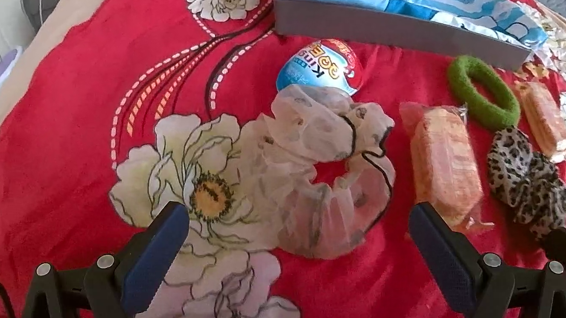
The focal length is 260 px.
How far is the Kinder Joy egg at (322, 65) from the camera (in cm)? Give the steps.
True size ≈ 5.6 cm
Opposite edges: (285, 63), (361, 68)
Apparent size = √((361 − 285)² + (68 − 63)²) = 76 px
Depth = focal length × true size ÷ apparent size = 260 × 5.6 ÷ 76 = 19.2 cm
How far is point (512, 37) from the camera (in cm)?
21.3
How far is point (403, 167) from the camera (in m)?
0.170
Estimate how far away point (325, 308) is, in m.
0.115
